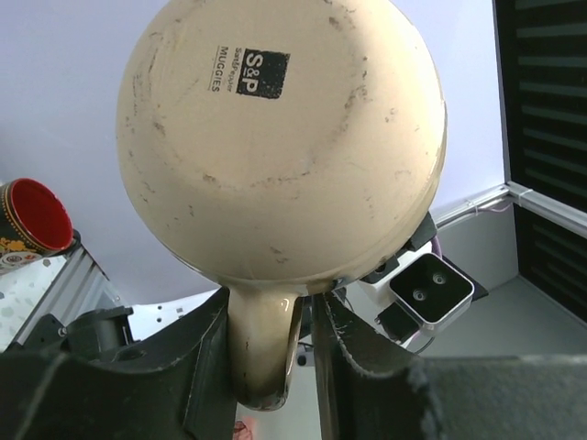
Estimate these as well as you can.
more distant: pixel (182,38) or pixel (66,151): pixel (66,151)
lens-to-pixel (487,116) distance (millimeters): 770
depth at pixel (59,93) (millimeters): 596
